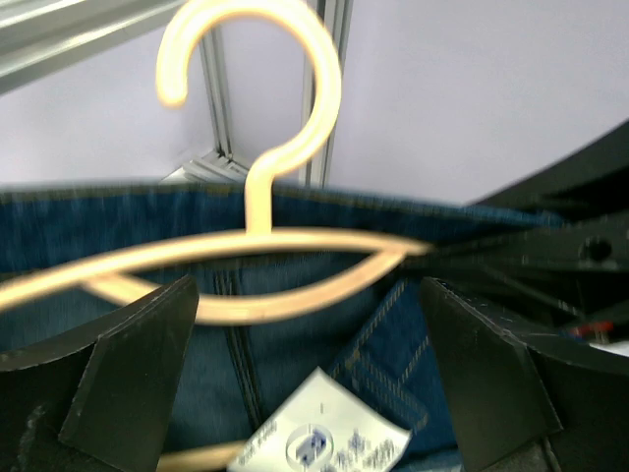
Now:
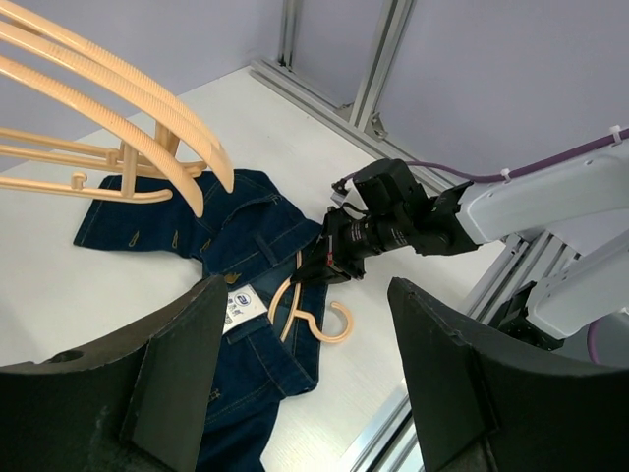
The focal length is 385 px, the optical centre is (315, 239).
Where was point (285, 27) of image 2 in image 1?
[215, 117]
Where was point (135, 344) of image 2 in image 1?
on the gripper
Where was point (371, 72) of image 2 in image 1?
[306, 175]
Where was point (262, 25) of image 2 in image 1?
[188, 122]
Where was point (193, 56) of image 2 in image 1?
[112, 178]
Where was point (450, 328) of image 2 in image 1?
on the gripper
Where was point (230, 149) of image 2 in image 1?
hidden
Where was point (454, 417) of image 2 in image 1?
on the gripper
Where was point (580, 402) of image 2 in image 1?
on the gripper
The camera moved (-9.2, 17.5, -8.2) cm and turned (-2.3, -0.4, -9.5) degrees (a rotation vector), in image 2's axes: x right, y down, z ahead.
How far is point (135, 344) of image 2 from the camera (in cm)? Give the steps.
Same point in image 1: it moves with the camera, so can't triangulate
Depth ≈ 8.2 cm
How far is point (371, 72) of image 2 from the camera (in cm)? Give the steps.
Same point in image 1: (306, 175)
Lens distortion: small
Corrected for the turn = (306, 175) rotated by (2.3, 0.4, 9.5) degrees = (321, 159)
Parallax in y = 159 - 72 = 87 px
Pixels from centre = 159 - 239 = -80 px
Depth = (focal length · move down - pixels from centre · move ahead) / parallax = (385 · 17.5 - (-80) · (-8.2)) / 87 = (6737.5 - 656) / 87 = 6081.5 / 87 = 69.9 cm
